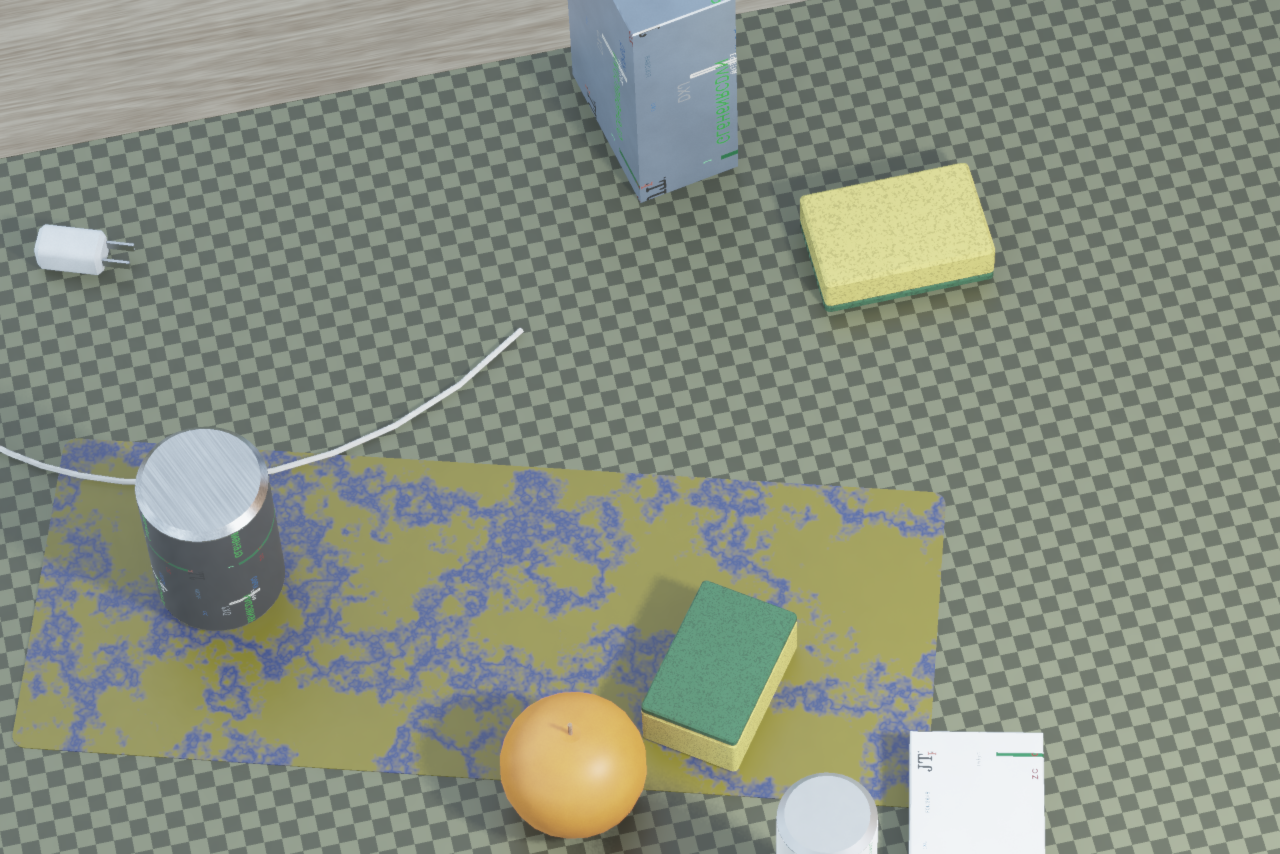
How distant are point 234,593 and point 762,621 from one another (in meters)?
0.296

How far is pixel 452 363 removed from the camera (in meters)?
2.825

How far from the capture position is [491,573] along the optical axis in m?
2.749

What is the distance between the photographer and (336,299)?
9.352 ft

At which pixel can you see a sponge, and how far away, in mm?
(719,675), 2668 mm

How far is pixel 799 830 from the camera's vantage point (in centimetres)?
251.0

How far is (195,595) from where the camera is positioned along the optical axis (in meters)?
2.696

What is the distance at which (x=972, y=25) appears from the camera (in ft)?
9.652

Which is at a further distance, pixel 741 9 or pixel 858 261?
pixel 741 9

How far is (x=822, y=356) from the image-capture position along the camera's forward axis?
2820 millimetres

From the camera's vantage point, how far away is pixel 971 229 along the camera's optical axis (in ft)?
9.279

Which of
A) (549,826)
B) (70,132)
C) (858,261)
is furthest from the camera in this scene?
(70,132)

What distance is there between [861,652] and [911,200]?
11.46 inches

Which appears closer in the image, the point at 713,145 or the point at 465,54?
the point at 713,145

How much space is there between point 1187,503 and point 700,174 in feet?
1.182

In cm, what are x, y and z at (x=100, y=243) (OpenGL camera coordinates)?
(-32.0, 10.9, -285.1)

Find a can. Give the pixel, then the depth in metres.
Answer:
(210, 528), 2.642 metres

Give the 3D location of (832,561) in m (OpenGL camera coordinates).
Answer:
(0.110, -0.077, -2.747)

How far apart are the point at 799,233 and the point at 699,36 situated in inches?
6.36
